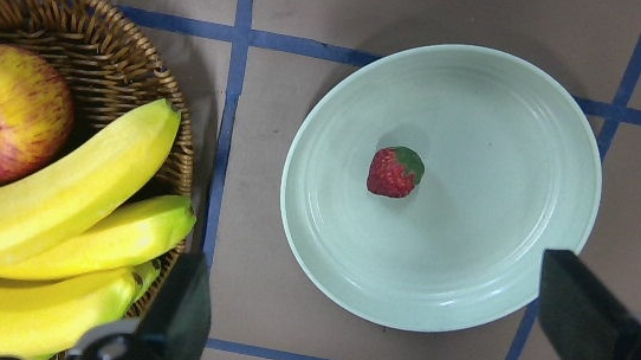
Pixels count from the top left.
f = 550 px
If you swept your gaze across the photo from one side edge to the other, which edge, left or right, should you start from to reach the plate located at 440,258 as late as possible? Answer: left
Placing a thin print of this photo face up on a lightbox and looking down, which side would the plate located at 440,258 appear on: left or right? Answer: right
